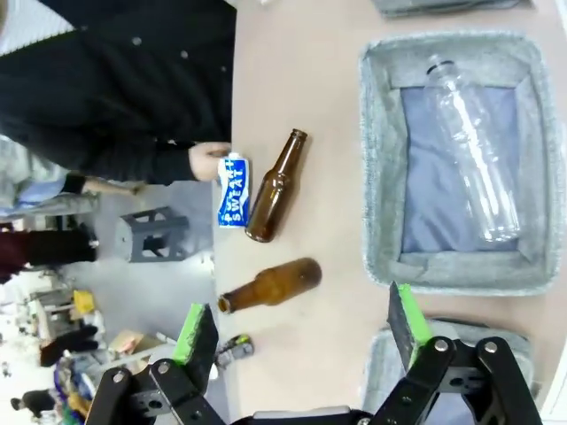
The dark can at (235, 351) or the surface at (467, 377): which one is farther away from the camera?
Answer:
the dark can at (235, 351)
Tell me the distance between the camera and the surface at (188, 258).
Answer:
216.3 centimeters
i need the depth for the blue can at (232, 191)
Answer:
56.7 centimeters
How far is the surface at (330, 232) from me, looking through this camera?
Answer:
49.8 centimeters
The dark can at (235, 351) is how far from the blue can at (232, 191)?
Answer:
30.7 centimeters
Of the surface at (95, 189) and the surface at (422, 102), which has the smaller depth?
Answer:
the surface at (422, 102)
